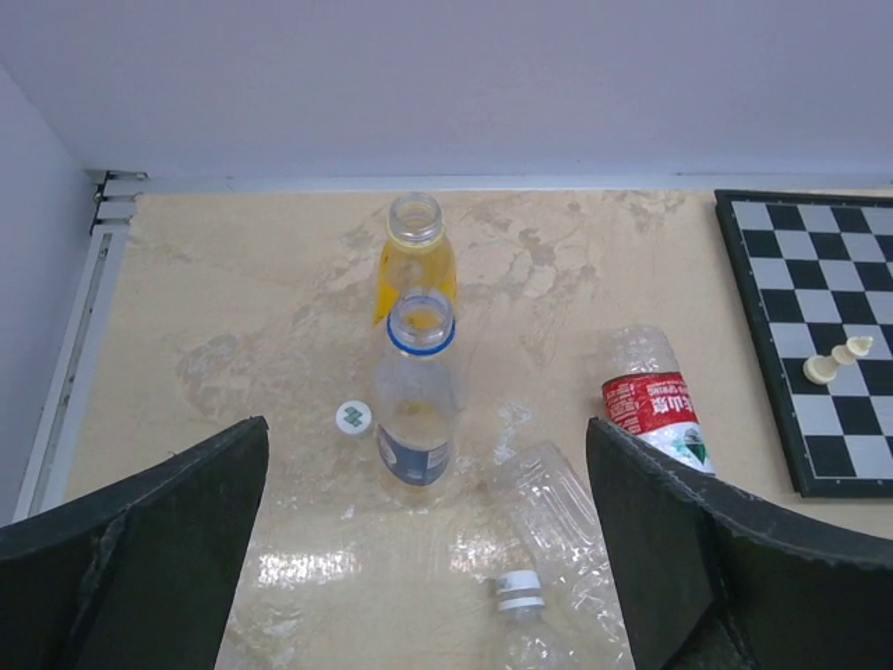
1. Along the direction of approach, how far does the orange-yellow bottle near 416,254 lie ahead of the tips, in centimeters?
14.5
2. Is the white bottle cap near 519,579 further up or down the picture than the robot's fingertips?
down
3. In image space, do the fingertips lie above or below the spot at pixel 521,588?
above
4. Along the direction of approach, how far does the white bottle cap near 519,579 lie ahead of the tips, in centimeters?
4.3
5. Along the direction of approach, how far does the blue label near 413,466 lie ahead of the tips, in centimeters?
8.1
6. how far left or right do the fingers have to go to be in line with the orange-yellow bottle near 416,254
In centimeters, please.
1.1 left
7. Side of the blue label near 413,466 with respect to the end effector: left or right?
left
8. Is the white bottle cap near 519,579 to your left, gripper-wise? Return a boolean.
false
